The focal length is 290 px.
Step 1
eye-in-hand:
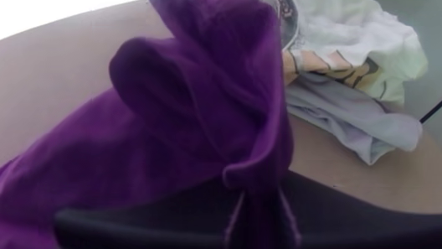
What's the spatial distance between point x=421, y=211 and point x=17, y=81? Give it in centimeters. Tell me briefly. I get 49.1 centimetres.
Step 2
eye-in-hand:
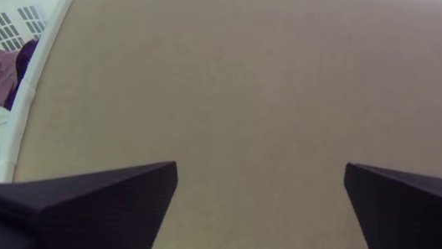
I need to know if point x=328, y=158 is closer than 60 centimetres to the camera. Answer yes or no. Yes
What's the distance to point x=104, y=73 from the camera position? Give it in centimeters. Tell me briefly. I'd say 34.1 centimetres.
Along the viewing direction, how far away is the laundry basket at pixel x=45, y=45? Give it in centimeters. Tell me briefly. 35.2 centimetres, roughly.
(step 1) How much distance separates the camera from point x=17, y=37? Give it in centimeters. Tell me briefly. About 25.7 centimetres from the camera.
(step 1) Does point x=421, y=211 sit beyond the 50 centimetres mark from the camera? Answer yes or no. No
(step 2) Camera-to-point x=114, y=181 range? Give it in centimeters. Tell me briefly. The camera is 7.4 centimetres from point x=114, y=181.
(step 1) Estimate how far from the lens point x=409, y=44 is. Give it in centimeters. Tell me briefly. 28.2 centimetres.
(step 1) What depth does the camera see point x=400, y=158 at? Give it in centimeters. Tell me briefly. 34.2 centimetres or so.
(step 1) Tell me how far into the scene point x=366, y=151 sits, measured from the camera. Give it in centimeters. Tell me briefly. 29.8 centimetres from the camera.
